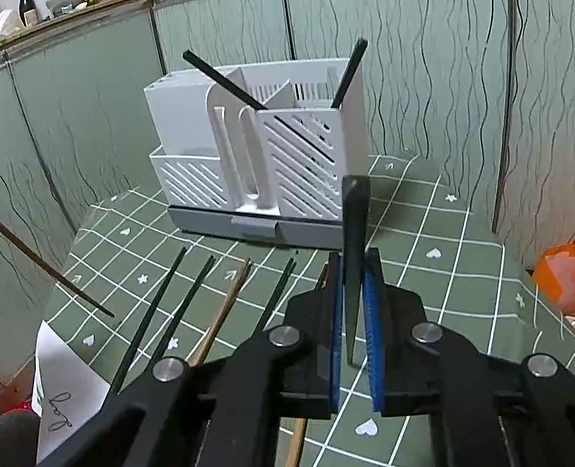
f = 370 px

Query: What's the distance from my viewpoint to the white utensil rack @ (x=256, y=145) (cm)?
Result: 35cm
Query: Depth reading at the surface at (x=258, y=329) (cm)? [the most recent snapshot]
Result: 33cm
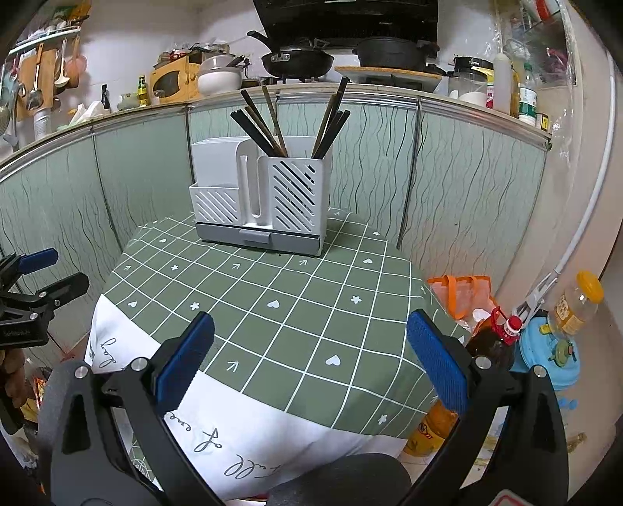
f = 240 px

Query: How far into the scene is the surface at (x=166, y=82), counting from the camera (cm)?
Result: 92cm
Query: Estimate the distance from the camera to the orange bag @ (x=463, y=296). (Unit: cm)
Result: 59cm
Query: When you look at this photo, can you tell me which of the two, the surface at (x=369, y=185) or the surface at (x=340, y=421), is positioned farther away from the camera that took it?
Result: The surface at (x=369, y=185)
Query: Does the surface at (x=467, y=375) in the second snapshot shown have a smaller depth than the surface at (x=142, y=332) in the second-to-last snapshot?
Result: Yes
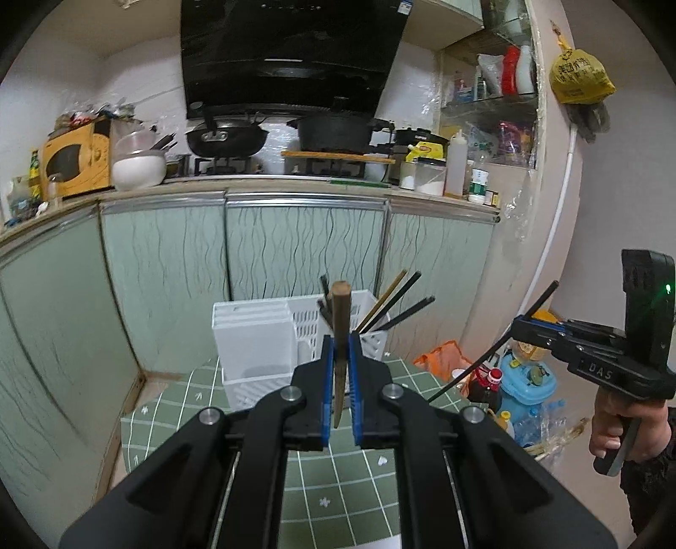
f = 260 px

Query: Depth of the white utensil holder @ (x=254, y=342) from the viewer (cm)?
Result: 32cm
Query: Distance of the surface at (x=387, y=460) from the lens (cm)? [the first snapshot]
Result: 22cm
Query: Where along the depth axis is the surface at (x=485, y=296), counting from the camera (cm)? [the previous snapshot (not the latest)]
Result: 57cm
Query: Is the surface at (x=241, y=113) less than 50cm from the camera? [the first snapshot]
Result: Yes
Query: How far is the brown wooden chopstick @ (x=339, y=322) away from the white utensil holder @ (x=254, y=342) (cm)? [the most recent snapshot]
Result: 25cm
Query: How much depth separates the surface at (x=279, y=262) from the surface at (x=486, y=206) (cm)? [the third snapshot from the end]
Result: 30cm
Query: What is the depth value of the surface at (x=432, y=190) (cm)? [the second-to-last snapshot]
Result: 62cm
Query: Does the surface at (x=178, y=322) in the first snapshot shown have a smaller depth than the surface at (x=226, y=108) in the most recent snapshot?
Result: Yes
